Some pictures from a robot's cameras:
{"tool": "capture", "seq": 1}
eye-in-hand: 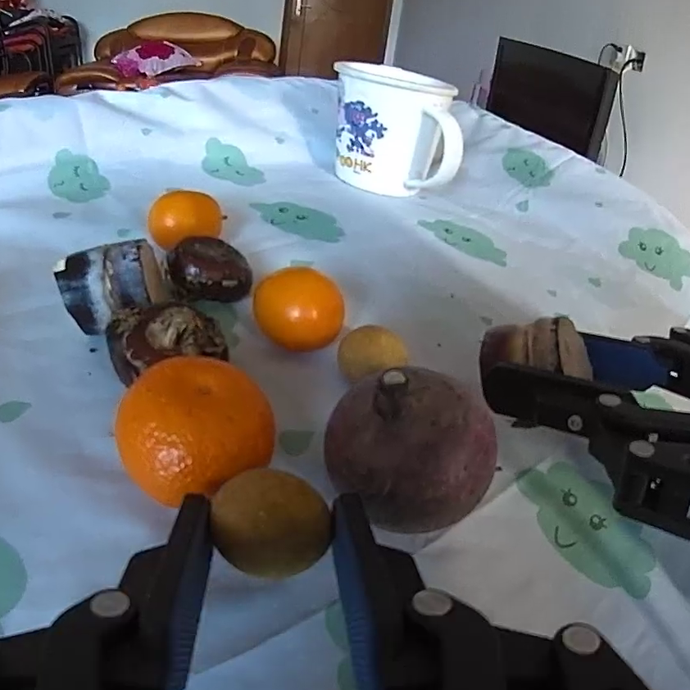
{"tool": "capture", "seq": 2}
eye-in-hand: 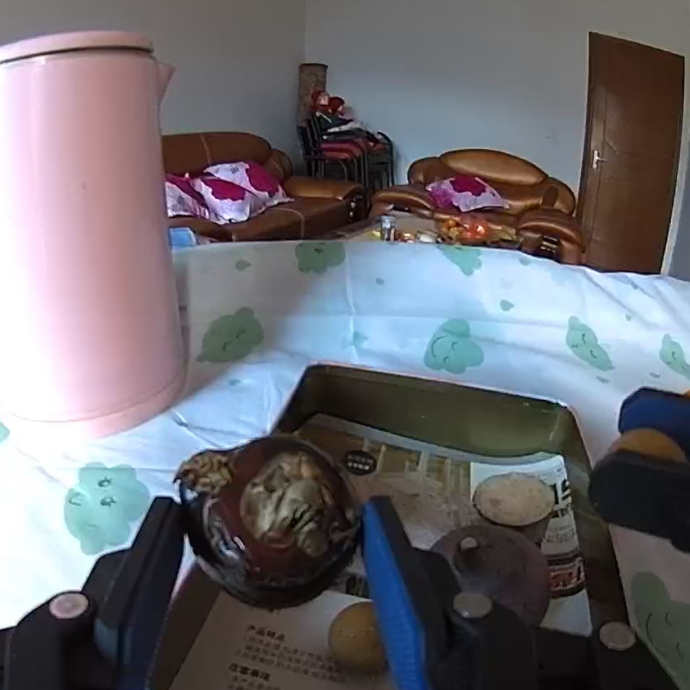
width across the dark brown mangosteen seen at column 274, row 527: 4 cm.
